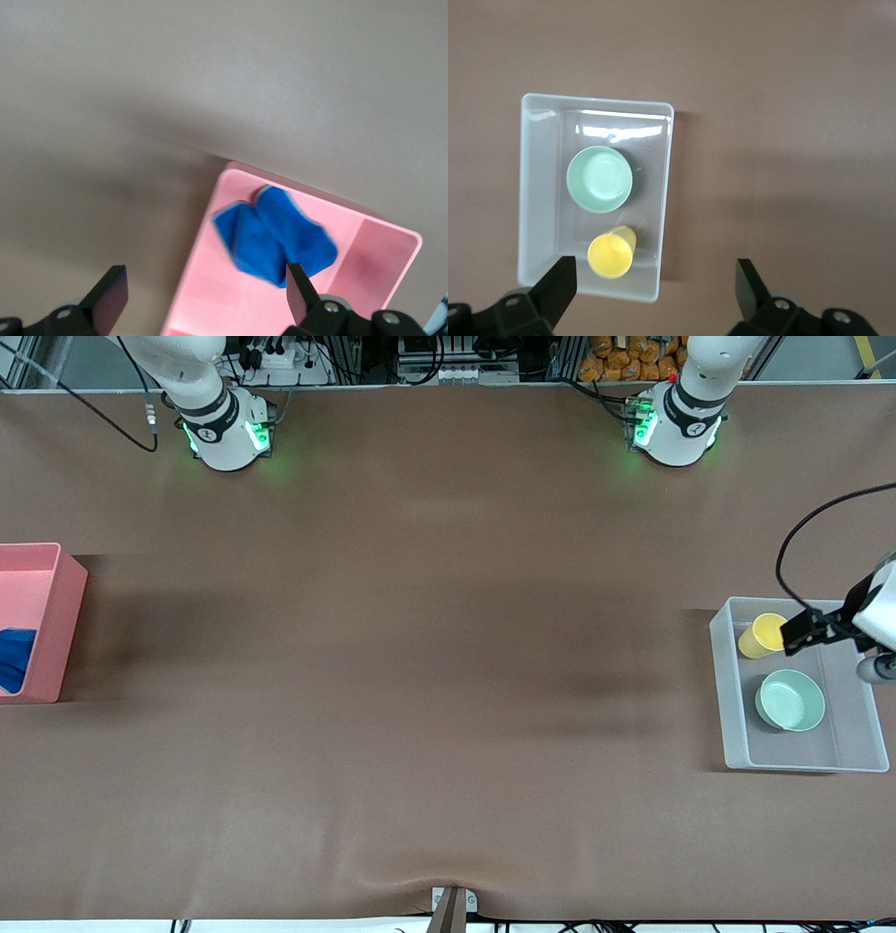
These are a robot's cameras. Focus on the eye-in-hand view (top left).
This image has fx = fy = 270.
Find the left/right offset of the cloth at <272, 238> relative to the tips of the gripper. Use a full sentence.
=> The lateral shift required before the jaws line up with the cloth at <272, 238> is 75 mm right.
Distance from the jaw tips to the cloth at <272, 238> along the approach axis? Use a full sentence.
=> The gripper's remaining advance to be level with the cloth at <272, 238> is 188 mm.
